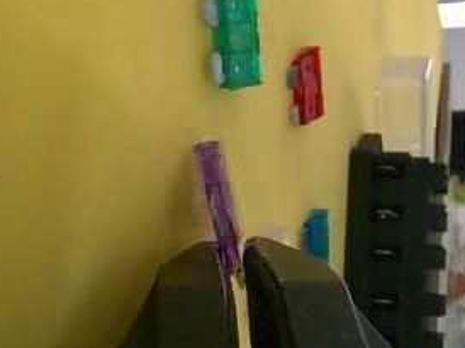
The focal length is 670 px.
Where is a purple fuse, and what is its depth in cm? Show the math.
Position in the image: (207, 153)
Edges: (205, 143), (236, 272)
Size in the image = √((236 − 205)² + (272 − 143)²) = 133 px
True size ≈ 2.3 cm
Distance = focal length × true size ÷ size in the image = 670 × 2.3 ÷ 133 = 11.6 cm
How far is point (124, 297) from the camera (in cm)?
9.5
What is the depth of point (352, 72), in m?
0.248
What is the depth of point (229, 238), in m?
0.115
